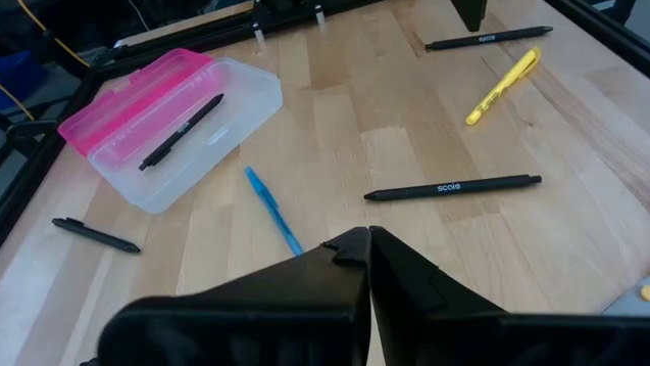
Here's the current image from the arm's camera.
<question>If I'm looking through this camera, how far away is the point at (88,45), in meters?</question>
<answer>1.677 m.</answer>
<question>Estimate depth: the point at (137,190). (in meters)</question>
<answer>0.372 m.</answer>
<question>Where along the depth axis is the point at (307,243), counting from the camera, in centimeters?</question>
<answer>28.8 cm.</answer>
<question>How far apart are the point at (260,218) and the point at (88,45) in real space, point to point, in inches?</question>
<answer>75.5 in.</answer>
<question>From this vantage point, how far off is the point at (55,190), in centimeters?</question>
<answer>42.4 cm.</answer>
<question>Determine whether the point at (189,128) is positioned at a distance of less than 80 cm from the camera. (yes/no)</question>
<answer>Yes.</answer>
